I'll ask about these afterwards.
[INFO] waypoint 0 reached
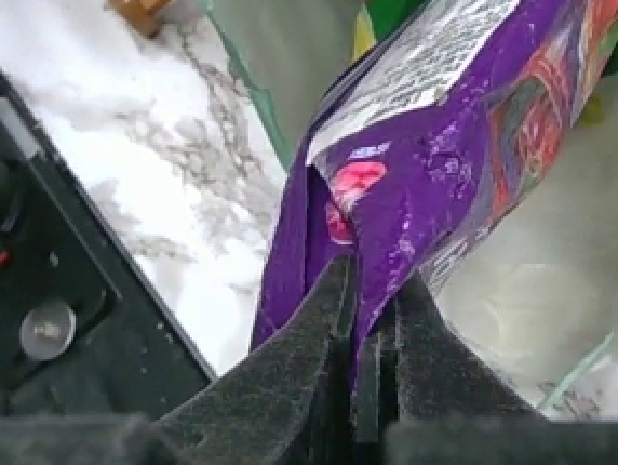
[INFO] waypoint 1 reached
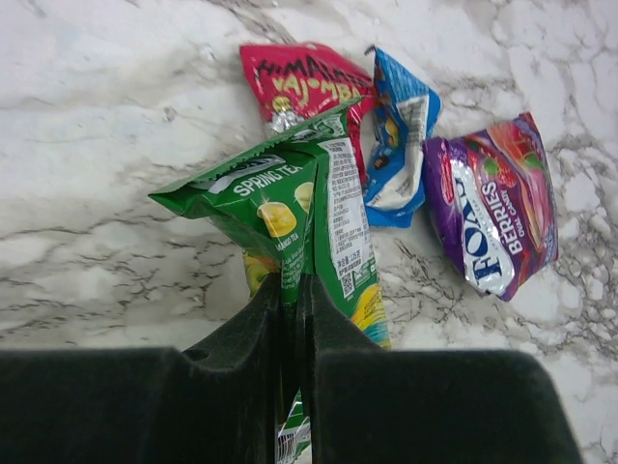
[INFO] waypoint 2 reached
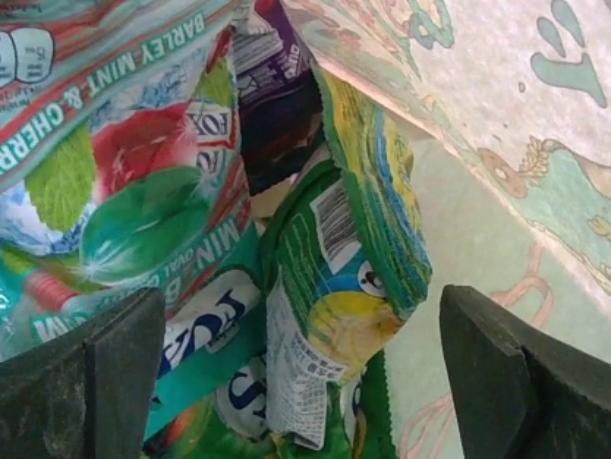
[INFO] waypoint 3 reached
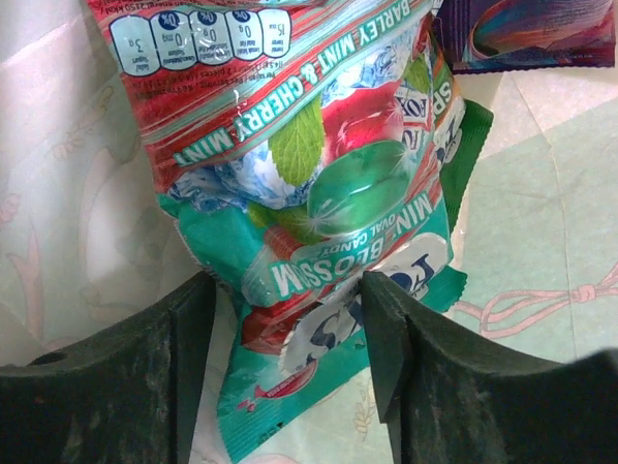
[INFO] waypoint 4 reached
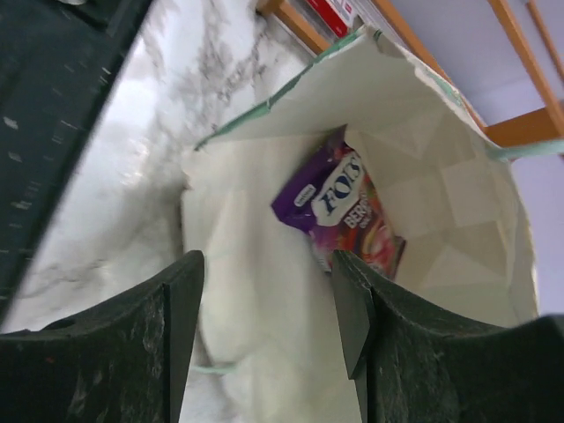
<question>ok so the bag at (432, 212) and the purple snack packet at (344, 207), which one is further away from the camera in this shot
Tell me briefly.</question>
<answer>That's the bag.</answer>
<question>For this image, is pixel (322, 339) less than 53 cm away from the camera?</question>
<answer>Yes.</answer>
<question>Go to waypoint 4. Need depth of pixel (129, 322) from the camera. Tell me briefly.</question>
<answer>It's 7.5 cm away.</answer>
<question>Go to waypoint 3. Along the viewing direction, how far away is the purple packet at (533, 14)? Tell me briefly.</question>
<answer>Approximately 17.2 cm.</answer>
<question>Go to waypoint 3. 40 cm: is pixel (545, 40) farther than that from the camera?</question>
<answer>No.</answer>
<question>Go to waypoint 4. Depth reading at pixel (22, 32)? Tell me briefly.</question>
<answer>Looks like 19.7 cm.</answer>
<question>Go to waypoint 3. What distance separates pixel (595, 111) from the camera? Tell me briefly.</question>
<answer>Roughly 21.6 cm from the viewpoint.</answer>
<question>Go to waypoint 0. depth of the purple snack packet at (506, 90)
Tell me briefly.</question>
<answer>The depth is 13.4 cm.</answer>
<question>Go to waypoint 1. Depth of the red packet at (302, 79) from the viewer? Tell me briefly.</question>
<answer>Roughly 21.4 cm.</answer>
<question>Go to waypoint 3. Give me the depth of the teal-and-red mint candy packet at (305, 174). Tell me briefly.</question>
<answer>Somewhere near 11.2 cm.</answer>
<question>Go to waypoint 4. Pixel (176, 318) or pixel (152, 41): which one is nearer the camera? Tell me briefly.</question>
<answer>Looks like pixel (176, 318).</answer>
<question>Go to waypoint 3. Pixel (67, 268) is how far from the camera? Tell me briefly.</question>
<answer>Close to 13.1 cm.</answer>
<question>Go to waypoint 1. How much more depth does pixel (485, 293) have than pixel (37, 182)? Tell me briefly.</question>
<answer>It's 8.1 cm farther away.</answer>
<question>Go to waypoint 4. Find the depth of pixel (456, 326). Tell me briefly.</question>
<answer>About 6.7 cm from the camera.</answer>
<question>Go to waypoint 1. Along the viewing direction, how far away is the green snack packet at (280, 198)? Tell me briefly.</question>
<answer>Its depth is about 12.5 cm.</answer>
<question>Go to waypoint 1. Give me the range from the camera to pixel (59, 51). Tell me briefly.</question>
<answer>19.0 cm from the camera.</answer>
